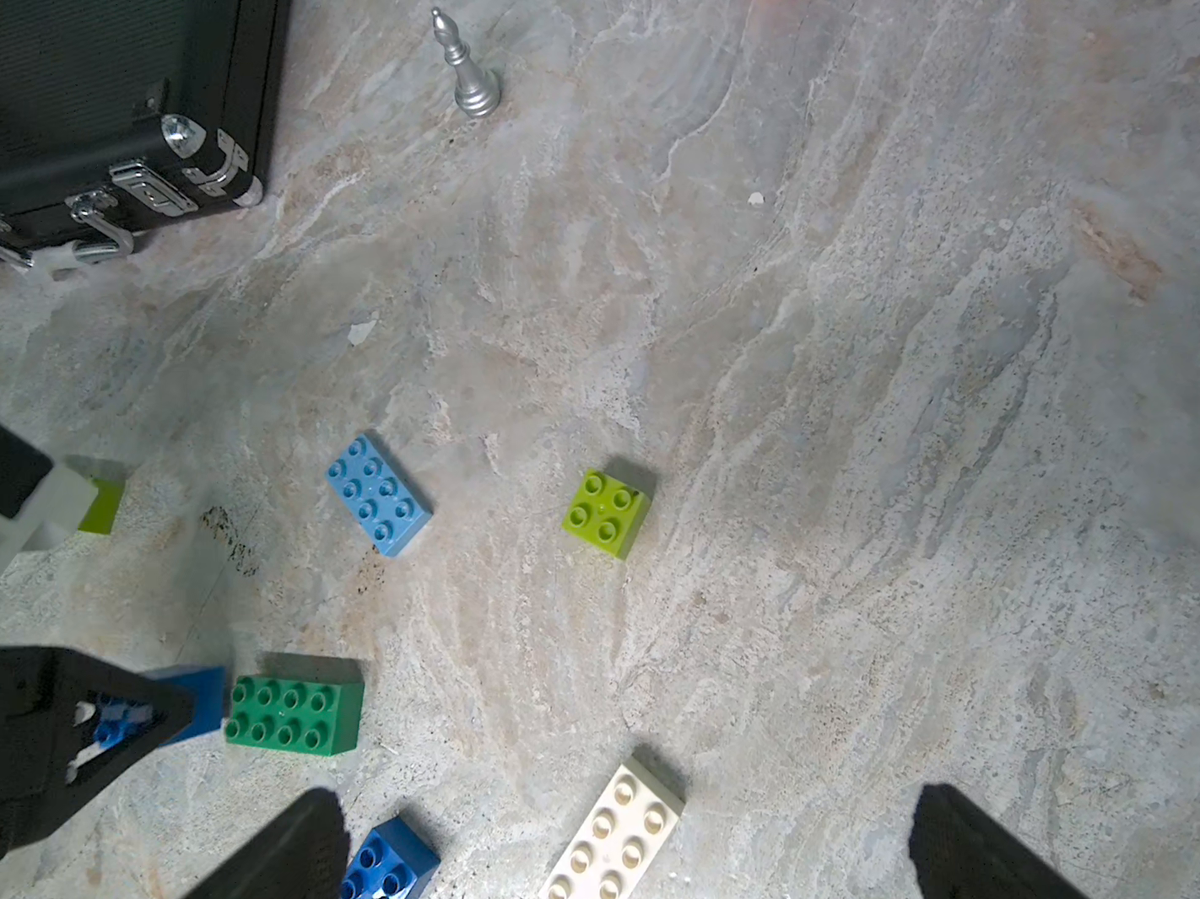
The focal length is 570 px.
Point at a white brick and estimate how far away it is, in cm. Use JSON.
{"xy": [615, 849], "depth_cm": 25.8}
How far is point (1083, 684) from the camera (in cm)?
23.6
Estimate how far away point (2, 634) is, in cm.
36.8
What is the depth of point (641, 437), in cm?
30.2
